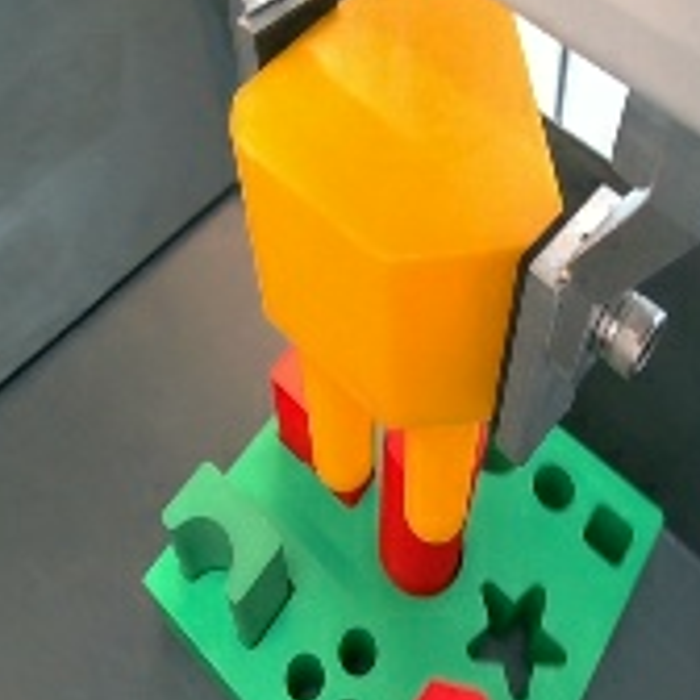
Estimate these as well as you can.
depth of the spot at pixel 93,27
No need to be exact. Around 551 mm.
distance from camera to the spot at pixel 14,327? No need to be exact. The spot at pixel 14,327 sits about 512 mm away.
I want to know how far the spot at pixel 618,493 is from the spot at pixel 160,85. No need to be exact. About 445 mm.
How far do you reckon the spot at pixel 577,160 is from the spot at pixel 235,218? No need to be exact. 303 mm or so.
